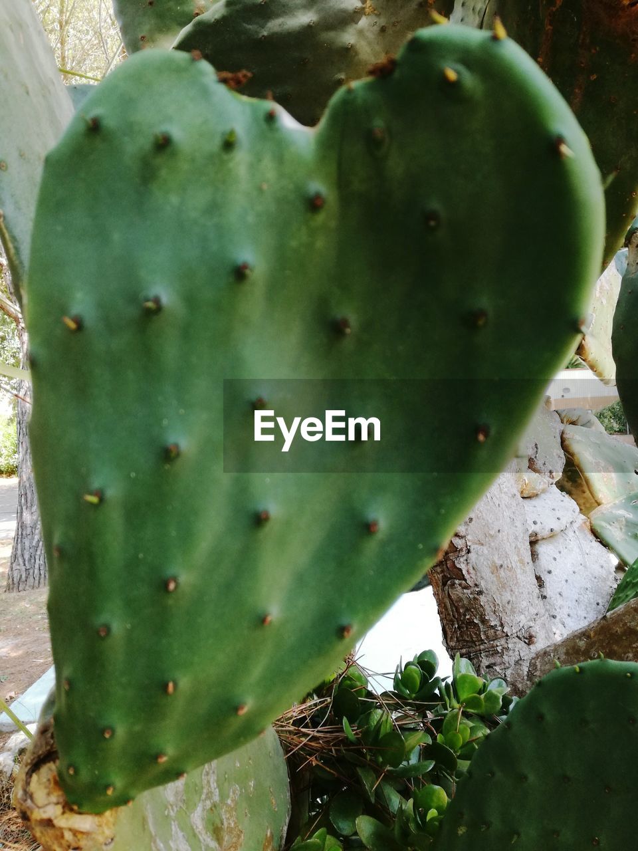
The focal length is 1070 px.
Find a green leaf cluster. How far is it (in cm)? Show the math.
Pixel: (389, 754)
Endpoints: (292, 846), (478, 675)
Apparent size = √((478 − 292)² + (846 − 675)²) = 253 px
True size ≈ 18.0 cm
Depth = focal length × true size ÷ apparent size = 1070 × 18.0 ÷ 253 = 76.1 cm
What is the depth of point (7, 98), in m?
0.603
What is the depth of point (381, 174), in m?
0.491
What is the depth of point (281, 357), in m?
0.498
